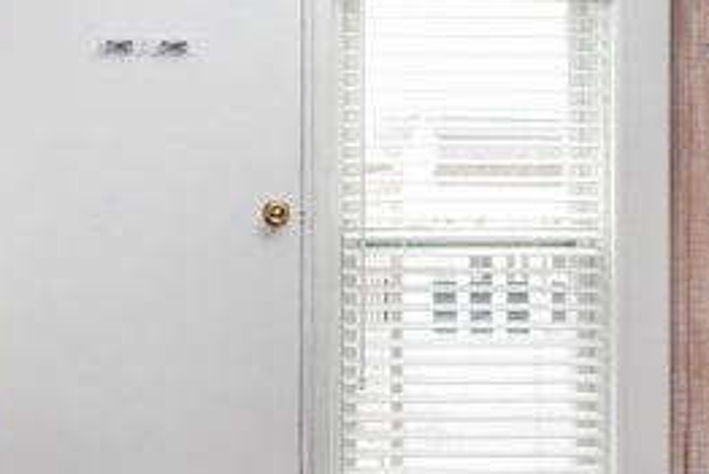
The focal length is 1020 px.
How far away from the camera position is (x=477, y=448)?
245cm

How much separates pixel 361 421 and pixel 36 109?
1.05 metres

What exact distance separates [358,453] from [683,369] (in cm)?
80

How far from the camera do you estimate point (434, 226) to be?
8.03 feet

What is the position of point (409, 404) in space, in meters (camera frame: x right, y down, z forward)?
(0.13, 0.40, 2.44)

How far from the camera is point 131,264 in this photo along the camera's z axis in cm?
236

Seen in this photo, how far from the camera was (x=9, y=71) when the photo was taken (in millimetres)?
2315

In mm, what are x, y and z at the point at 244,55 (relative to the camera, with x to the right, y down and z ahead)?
(-259, -425, 2382)

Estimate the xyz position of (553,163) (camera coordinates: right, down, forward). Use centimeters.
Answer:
(47, -17, 246)

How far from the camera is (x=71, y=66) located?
92.0 inches

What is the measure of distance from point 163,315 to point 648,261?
114 centimetres

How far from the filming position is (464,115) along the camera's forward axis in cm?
243

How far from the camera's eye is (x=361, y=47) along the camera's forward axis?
94.9 inches

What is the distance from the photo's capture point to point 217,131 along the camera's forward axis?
7.80ft

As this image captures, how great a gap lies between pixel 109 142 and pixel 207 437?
730mm

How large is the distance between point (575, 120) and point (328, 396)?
876mm

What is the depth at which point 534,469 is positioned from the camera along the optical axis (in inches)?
97.0

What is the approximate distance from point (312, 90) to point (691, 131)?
0.91m
